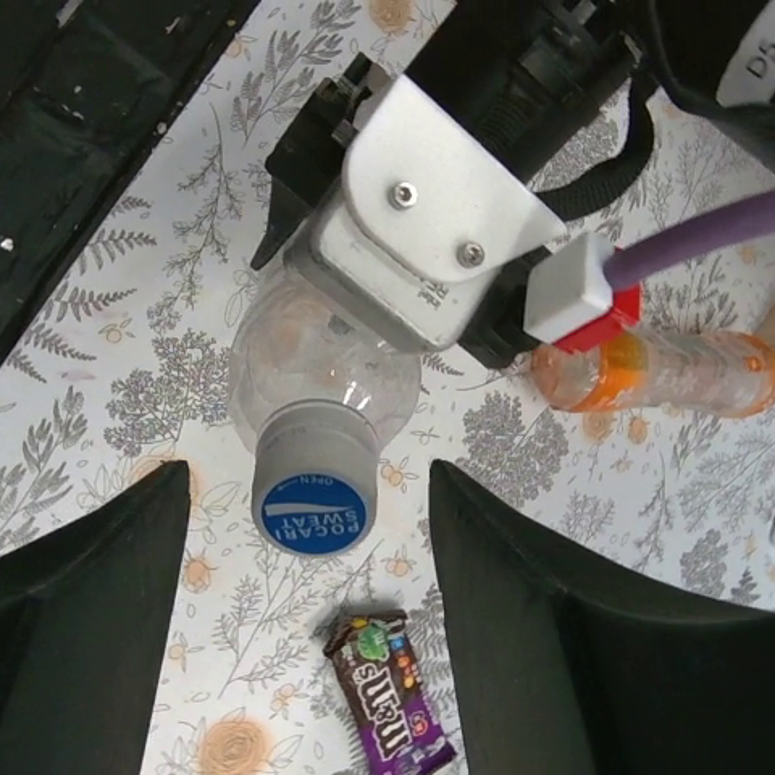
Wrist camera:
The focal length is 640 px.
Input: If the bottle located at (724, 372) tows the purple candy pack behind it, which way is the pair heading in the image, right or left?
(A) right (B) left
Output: A
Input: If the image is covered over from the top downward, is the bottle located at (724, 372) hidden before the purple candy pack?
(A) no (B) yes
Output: B
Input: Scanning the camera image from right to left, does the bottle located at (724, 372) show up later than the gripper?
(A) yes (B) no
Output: B
